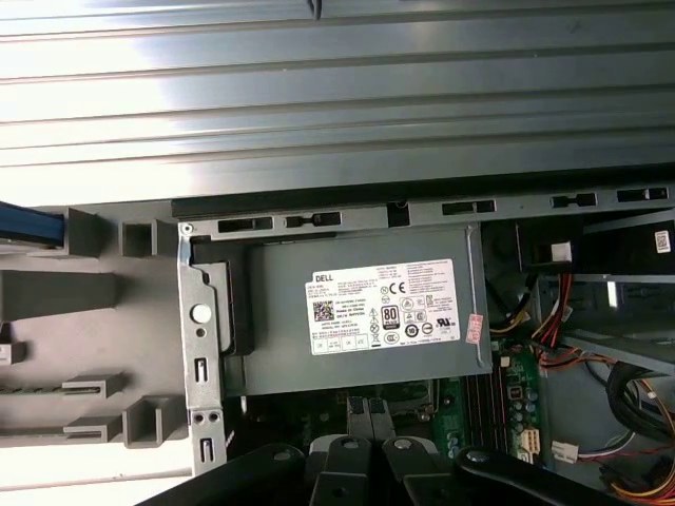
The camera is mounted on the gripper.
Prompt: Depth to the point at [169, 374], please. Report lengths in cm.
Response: 36.1 centimetres

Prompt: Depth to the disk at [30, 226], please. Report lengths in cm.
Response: 29.1 centimetres

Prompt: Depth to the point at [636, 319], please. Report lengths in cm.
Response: 36.5 centimetres

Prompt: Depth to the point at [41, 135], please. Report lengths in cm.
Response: 37.1 centimetres

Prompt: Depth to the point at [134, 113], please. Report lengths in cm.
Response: 37.3 centimetres

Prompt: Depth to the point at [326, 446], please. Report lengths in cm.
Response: 11.3 centimetres

